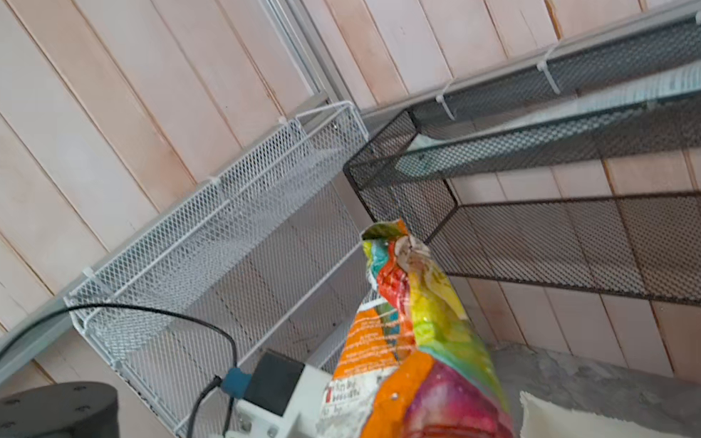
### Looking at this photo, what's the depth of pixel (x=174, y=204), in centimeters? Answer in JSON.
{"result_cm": 56.7}

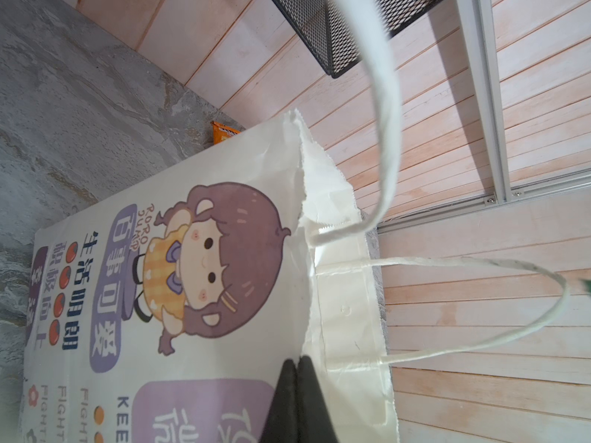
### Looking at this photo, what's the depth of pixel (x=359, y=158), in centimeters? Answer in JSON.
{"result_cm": 58.8}

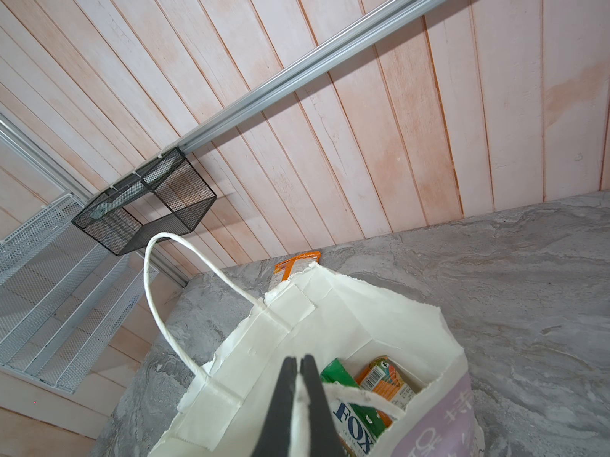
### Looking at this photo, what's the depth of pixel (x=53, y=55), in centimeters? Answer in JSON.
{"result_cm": 51.5}

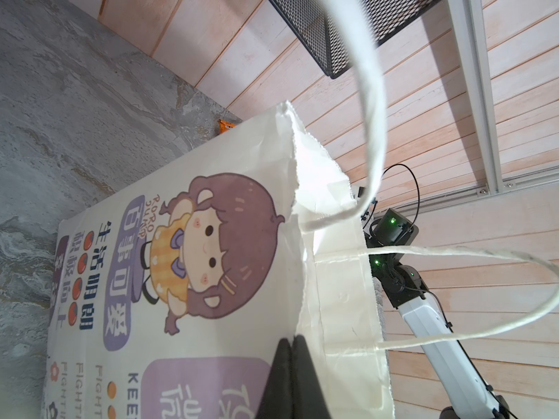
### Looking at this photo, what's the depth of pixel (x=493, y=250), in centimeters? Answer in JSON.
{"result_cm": 64.5}

